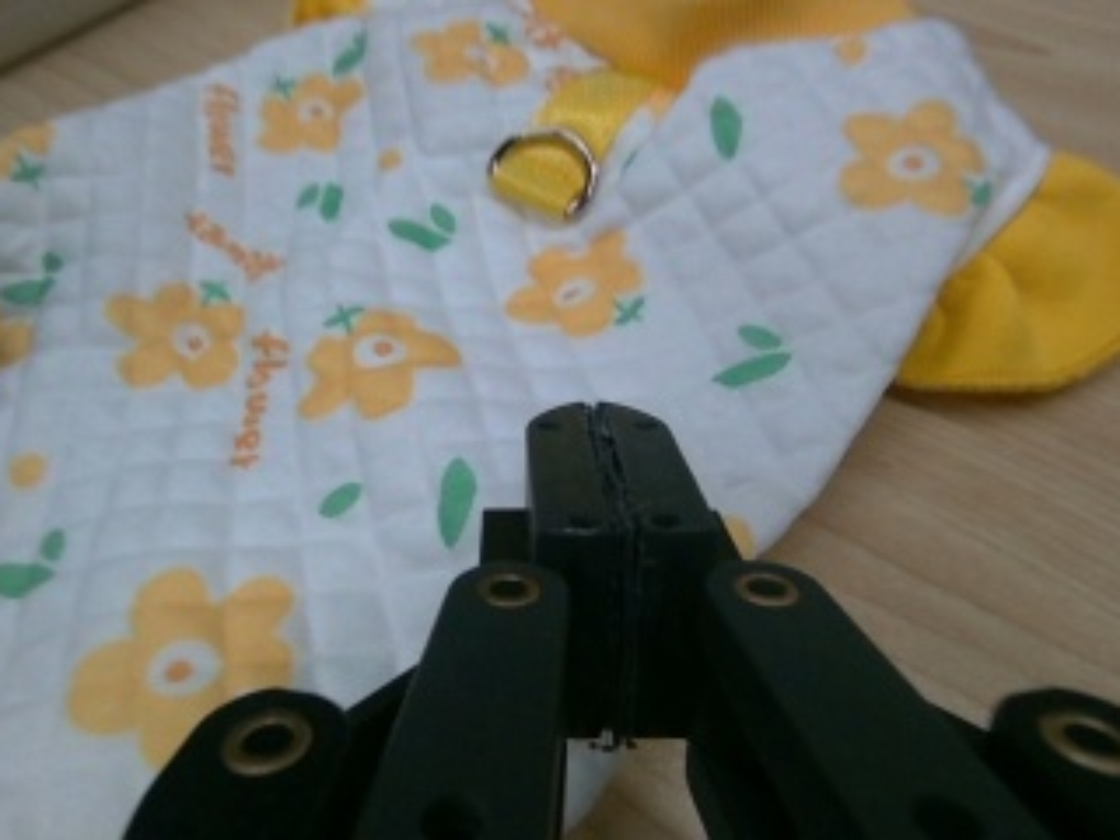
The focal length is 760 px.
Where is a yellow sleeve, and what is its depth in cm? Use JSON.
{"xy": [1055, 299], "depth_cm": 14.6}
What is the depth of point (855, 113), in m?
0.15
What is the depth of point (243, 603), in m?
0.12
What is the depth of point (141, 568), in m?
0.12
